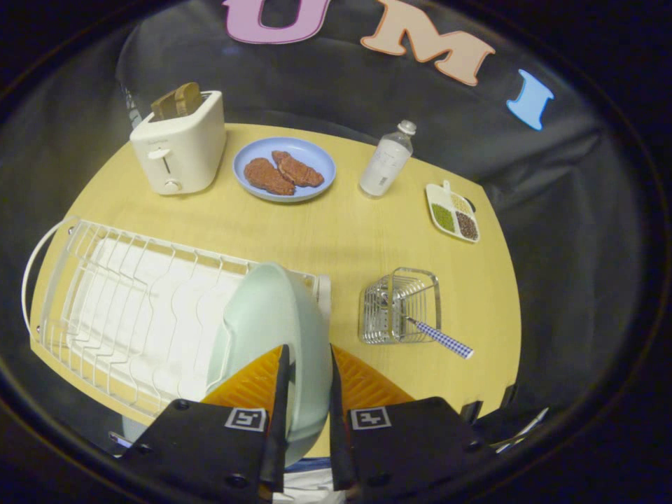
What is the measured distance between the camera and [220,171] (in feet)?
1.302

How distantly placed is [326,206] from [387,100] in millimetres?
467

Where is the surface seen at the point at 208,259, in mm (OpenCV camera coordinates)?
(-191, 11, 306)

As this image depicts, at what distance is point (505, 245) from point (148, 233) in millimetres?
846

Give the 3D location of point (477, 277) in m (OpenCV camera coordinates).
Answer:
(0.317, 0.060, 0.440)

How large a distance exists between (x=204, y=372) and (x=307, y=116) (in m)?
0.807

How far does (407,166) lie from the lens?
555 millimetres

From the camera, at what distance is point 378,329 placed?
28.6 cm

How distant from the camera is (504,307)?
1.408 ft

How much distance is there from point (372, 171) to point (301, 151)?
0.581 feet

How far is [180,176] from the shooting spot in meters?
0.300

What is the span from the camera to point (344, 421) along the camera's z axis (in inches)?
2.40

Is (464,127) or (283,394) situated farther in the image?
(464,127)

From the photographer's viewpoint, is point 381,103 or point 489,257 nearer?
point 489,257

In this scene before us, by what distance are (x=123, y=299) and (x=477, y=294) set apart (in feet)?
2.173

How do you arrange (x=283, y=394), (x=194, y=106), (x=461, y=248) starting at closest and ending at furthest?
(x=283, y=394), (x=194, y=106), (x=461, y=248)

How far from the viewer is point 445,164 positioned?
67.0cm

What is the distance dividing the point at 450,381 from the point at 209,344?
40.4cm

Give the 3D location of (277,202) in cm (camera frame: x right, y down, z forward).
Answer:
(-10.2, -10.2, 39.0)

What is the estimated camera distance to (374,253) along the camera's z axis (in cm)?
39.1

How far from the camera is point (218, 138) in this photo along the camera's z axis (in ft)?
1.189

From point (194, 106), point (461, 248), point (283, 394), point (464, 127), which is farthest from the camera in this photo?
point (464, 127)

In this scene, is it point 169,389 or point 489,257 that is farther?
point 489,257
